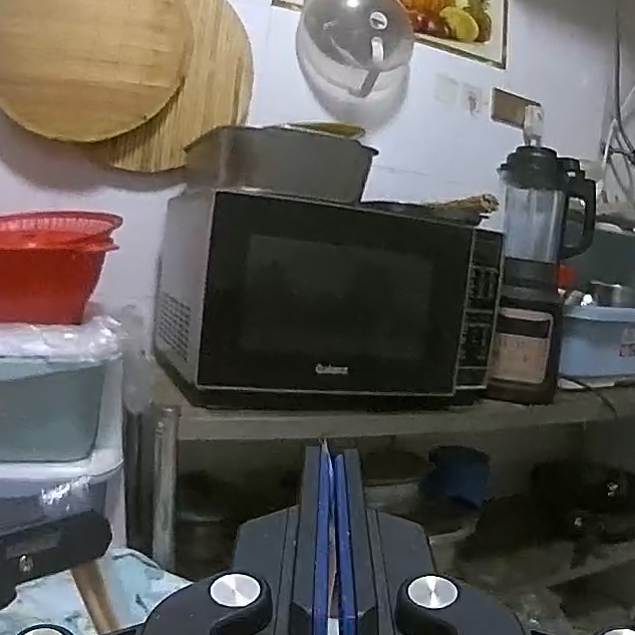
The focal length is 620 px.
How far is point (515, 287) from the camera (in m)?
1.003
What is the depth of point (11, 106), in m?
0.893
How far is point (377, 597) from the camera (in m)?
0.081
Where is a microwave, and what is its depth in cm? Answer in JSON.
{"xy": [282, 298], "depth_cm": 79.6}
